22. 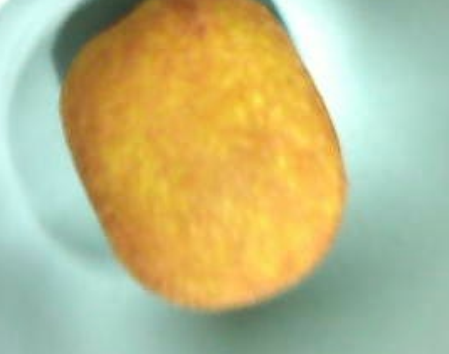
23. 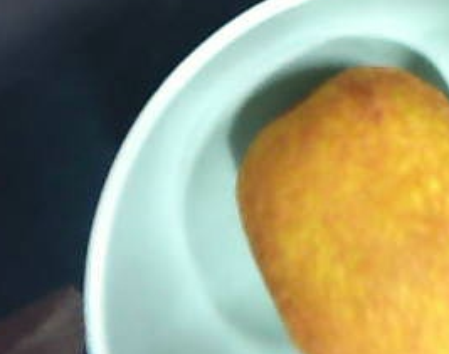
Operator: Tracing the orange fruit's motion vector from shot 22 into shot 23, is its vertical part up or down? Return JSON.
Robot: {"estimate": "down"}
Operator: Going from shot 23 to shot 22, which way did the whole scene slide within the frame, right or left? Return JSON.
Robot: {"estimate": "left"}
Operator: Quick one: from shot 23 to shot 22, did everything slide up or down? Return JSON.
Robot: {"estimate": "up"}
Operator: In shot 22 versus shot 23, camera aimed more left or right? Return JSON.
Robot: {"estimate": "right"}
